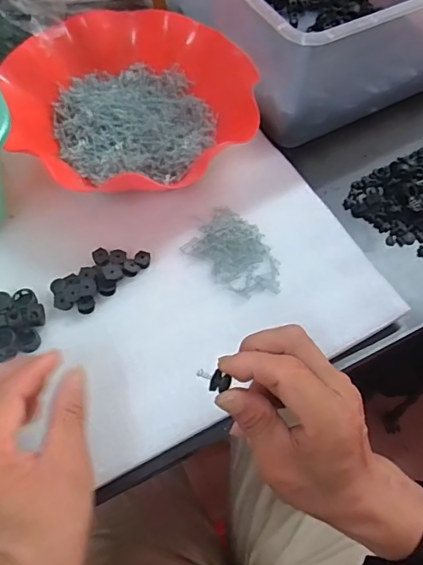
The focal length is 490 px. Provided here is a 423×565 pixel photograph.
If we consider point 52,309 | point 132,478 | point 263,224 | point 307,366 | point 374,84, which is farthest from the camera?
point 374,84

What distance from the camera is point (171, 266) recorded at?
410mm

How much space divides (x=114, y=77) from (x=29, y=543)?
1.358 ft

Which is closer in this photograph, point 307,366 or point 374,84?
point 307,366

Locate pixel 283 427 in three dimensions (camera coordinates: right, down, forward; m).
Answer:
(0.043, 0.085, 0.292)

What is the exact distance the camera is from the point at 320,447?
0.266 m

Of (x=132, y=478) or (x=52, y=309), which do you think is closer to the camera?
(x=132, y=478)

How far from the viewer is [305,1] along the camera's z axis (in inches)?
23.31

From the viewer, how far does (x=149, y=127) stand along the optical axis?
46.1 cm

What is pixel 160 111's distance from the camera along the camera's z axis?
478 millimetres

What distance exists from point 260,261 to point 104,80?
25.0 centimetres

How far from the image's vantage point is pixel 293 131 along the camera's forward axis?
47.1 cm

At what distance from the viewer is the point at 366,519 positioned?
0.983 feet

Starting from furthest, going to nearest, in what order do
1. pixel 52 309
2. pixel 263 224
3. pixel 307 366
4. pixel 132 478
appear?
1. pixel 263 224
2. pixel 52 309
3. pixel 132 478
4. pixel 307 366

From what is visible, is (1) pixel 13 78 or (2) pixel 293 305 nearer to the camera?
(2) pixel 293 305

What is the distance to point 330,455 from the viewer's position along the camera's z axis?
266mm

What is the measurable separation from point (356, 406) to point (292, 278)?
14.6cm

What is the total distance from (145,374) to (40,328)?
8.8 centimetres

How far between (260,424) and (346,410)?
0.051 metres

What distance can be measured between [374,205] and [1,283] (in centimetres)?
32.7

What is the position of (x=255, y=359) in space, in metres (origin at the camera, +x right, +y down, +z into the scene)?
(0.025, 0.044, 0.283)

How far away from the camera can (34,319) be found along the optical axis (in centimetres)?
37.6

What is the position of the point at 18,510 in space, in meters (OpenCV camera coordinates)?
(-0.093, 0.110, 0.247)
